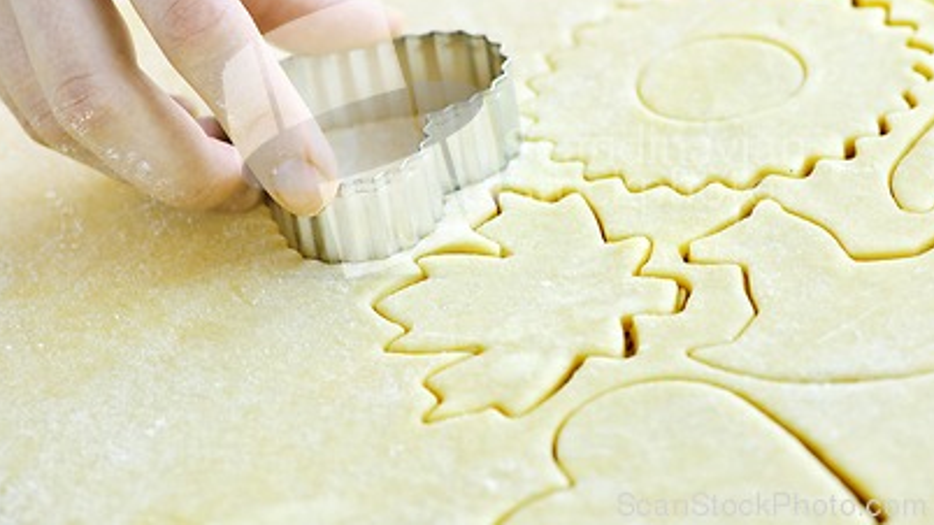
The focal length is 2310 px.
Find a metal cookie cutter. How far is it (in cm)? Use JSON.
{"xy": [403, 138], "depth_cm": 52.7}
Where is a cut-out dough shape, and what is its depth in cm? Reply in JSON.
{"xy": [723, 87], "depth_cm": 53.2}
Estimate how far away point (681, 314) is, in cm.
46.5
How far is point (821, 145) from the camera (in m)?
0.507
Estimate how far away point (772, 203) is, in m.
0.490
